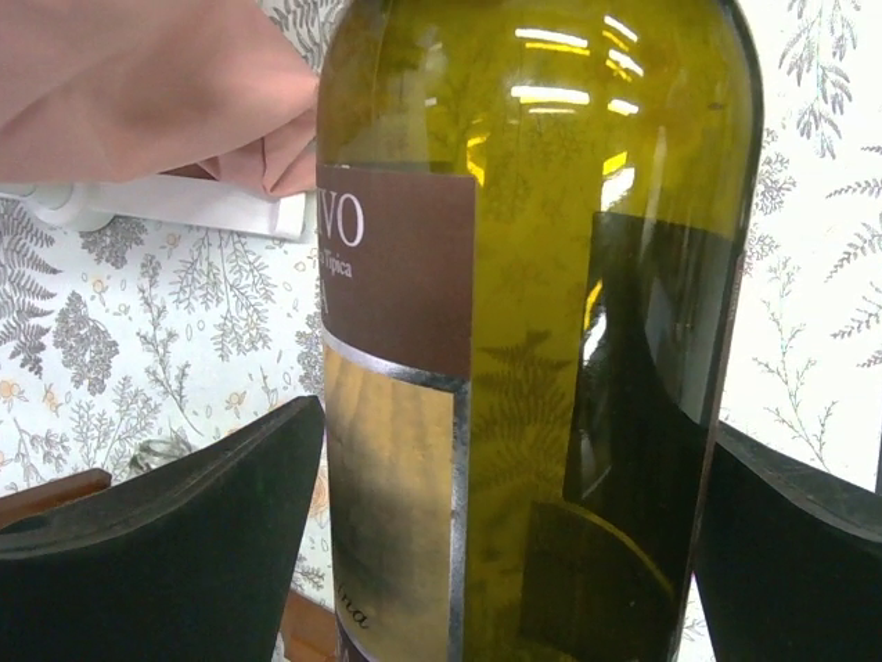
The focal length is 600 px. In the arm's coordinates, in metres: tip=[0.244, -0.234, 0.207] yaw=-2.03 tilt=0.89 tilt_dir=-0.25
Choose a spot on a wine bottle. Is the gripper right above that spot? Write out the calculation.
Wine bottle: pixel (539, 122)
Spot straight below the gripper: (495, 410)
Offset right in the image: about 0.025 m
Offset up in the image: about 0.045 m
Image right, in the arm's axes = (cos(yaw), sin(yaw)) = (cos(-2.03), sin(-2.03)) = (-0.443, -0.896)
Image up, in the arm's axes = (-sin(yaw), cos(yaw)) = (0.896, -0.443)
Move = offset right * image right + offset up * image up = 0.025 * (-0.443, -0.896) + 0.045 * (0.896, -0.443) = (0.029, -0.042) m
New position = tip + move = (0.244, -0.234) + (0.029, -0.042) = (0.273, -0.276) m
Distance to move = sqrt(0.029^2 + (-0.042)^2) = 0.051 m
Lined up (within 0.02 m)? 0.051 >= 0.02, so no
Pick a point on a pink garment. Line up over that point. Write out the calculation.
Pink garment: pixel (79, 87)
Spot straight below the gripper: (495, 410)
Offset right in the image: about -0.174 m
Offset up in the image: about 0.111 m
Image right, in the arm's axes = (cos(yaw), sin(yaw)) = (cos(-2.03), sin(-2.03)) = (-0.443, -0.896)
Image up, in the arm's axes = (-sin(yaw), cos(yaw)) = (0.896, -0.443)
Move = offset right * image right + offset up * image up = -0.174 * (-0.443, -0.896) + 0.111 * (0.896, -0.443) = (0.177, 0.107) m
New position = tip + move = (0.244, -0.234) + (0.177, 0.107) = (0.421, -0.127) m
Distance to move = sqrt(0.177^2 + 0.107^2) = 0.207 m
Lined up already (within 0.02 m)? 0.207 >= 0.02, so no
